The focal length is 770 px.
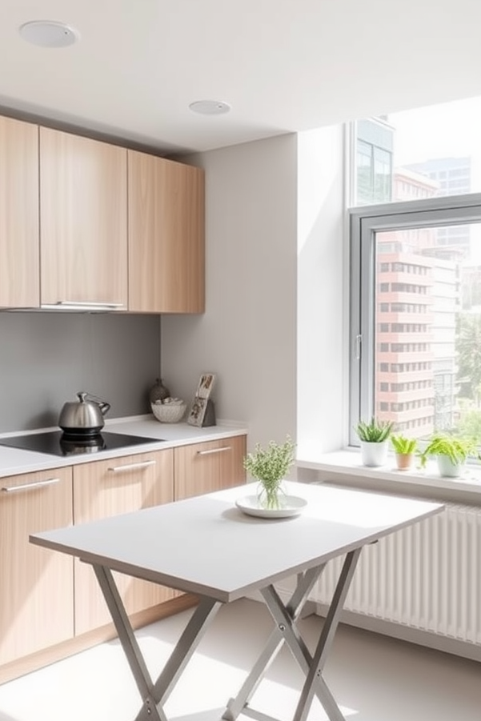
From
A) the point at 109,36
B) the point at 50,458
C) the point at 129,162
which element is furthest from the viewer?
the point at 129,162

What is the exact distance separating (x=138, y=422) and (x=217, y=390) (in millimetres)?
486

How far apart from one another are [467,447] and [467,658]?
942mm

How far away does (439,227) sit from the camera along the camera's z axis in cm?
375

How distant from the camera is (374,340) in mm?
4039

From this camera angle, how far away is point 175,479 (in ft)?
12.2

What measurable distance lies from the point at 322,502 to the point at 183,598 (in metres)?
1.70

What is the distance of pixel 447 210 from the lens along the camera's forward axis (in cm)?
369

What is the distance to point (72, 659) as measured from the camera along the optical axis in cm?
329

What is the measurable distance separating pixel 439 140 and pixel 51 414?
2.34 metres

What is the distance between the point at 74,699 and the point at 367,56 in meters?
2.67

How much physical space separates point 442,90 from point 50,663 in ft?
9.64

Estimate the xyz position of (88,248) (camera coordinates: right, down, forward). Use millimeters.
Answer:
(-711, -521, 3592)

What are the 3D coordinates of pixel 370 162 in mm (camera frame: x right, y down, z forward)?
(669, -1014, 4031)

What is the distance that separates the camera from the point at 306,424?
3.93 metres

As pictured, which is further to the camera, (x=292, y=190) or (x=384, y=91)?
(x=292, y=190)

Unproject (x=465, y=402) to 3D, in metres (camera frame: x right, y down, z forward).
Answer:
(1.06, 0.20, 3.67)

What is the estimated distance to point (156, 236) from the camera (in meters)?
3.96

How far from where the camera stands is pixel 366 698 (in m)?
2.99

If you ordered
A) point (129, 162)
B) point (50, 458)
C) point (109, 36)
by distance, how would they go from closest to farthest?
point (109, 36) < point (50, 458) < point (129, 162)

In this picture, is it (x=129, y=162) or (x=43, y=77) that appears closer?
(x=43, y=77)

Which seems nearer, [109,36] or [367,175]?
[109,36]

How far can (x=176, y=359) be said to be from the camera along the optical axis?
14.6 feet
